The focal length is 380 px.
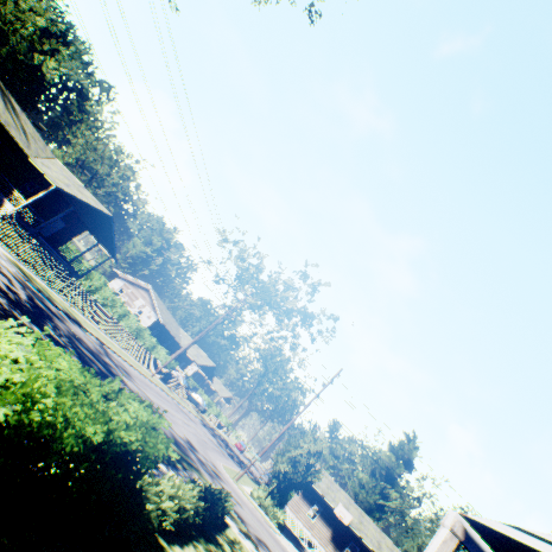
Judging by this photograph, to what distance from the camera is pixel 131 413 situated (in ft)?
19.3

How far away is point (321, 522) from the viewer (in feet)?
126

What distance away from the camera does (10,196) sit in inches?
1265

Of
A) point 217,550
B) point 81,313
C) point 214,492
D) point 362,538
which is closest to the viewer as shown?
point 217,550

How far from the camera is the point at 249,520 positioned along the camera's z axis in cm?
2044

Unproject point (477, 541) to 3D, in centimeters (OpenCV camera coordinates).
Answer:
(350, 460, 617)

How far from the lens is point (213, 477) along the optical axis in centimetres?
2099

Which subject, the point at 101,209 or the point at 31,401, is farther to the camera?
the point at 101,209

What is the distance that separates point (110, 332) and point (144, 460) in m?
27.4

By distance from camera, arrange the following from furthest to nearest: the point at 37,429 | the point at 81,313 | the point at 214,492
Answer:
1. the point at 81,313
2. the point at 214,492
3. the point at 37,429

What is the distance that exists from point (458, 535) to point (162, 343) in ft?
197

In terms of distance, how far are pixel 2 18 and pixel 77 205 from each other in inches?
1240

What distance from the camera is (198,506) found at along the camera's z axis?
1063 cm

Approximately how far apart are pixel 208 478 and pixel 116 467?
1619 cm

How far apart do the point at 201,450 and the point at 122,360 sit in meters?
8.22

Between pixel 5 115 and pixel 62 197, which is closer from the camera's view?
pixel 5 115

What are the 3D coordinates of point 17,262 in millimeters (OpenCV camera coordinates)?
(-12611, -611, 20022)

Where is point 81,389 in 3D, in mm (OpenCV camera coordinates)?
(-2401, 1432, 4968)

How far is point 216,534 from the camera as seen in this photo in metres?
12.6

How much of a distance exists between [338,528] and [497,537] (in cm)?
3951

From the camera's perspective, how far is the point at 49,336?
14.2m

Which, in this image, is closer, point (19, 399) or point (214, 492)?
point (19, 399)

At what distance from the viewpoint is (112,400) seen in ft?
17.8
